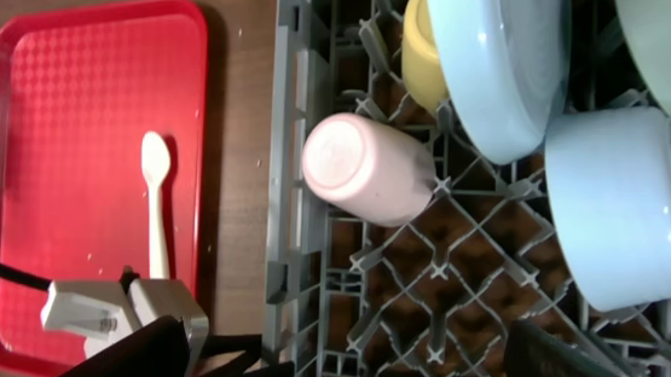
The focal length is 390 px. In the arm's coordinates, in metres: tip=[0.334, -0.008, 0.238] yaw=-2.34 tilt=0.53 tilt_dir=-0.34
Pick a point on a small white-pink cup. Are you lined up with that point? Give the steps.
Small white-pink cup: pixel (368, 164)
Spot straight below the gripper: (412, 249)
Gap right in the image: about -0.018 m
Gap up in the image: about 0.059 m
Image right, in the arm's axes = (cos(yaw), sin(yaw)) = (cos(-2.34), sin(-2.34)) = (-0.696, -0.718)
Image up, in the arm's axes = (-sin(yaw), cos(yaw)) = (0.718, -0.696)
Move = gap right * image right + gap up * image up = -0.018 * (-0.696, -0.718) + 0.059 * (0.718, -0.696) = (0.055, -0.028) m
Target = tip + move = (0.334, -0.008) + (0.055, -0.028) = (0.389, -0.036) m
Distance to move = sqrt(0.055^2 + (-0.028)^2) = 0.062 m
Lined up (within 0.02 m)? 0.062 >= 0.02, so no
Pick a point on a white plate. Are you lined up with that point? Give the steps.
White plate: pixel (499, 17)
Spot straight below the gripper: (412, 249)
Gap right in the image: about 0.048 m
Gap up in the image: about 0.109 m
Image right, in the arm's axes = (cos(yaw), sin(yaw)) = (cos(-2.34), sin(-2.34)) = (-0.696, -0.718)
Image up, in the arm's axes = (-sin(yaw), cos(yaw)) = (0.718, -0.696)
Move = gap right * image right + gap up * image up = 0.048 * (-0.696, -0.718) + 0.109 * (0.718, -0.696) = (0.045, -0.110) m
Target = tip + move = (0.334, -0.008) + (0.045, -0.110) = (0.379, -0.118) m
Distance to move = sqrt(0.045^2 + (-0.110)^2) = 0.119 m
Lined up (within 0.02 m)? 0.119 >= 0.02, so no
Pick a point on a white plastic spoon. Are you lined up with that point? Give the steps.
White plastic spoon: pixel (156, 158)
Spot straight below the gripper: (412, 249)
Gap right in the image: about -0.255 m
Gap up in the image: about 0.084 m
Image right, in the arm's axes = (cos(yaw), sin(yaw)) = (cos(-2.34), sin(-2.34)) = (-0.696, -0.718)
Image up, in the arm's axes = (-sin(yaw), cos(yaw)) = (0.718, -0.696)
Move = gap right * image right + gap up * image up = -0.255 * (-0.696, -0.718) + 0.084 * (0.718, -0.696) = (0.238, 0.125) m
Target = tip + move = (0.334, -0.008) + (0.238, 0.125) = (0.572, 0.117) m
Distance to move = sqrt(0.238^2 + 0.125^2) = 0.269 m
Lined up (within 0.02 m)? 0.269 >= 0.02, so no
